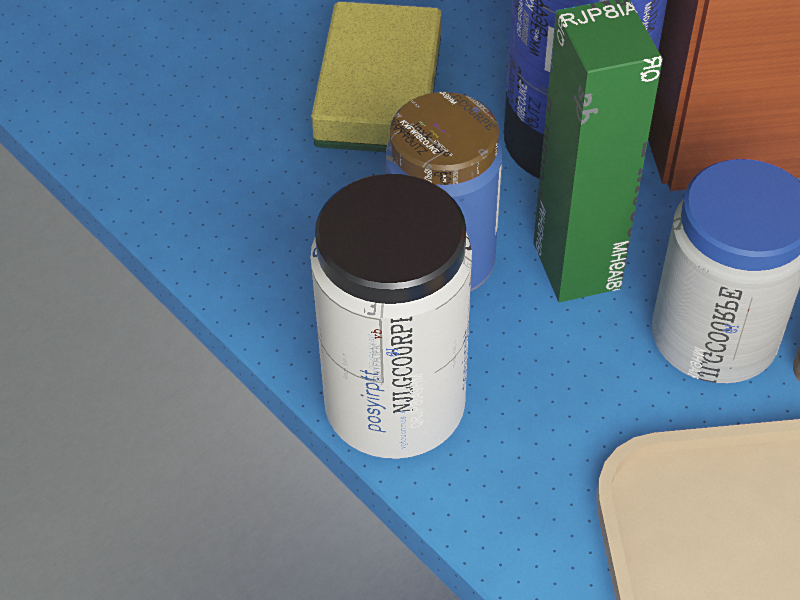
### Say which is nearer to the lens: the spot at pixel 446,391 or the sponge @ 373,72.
spot at pixel 446,391

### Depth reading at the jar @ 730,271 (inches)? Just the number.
29

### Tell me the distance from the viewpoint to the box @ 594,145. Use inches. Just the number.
29

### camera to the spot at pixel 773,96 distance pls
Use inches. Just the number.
33

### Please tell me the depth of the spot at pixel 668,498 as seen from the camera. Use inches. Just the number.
30

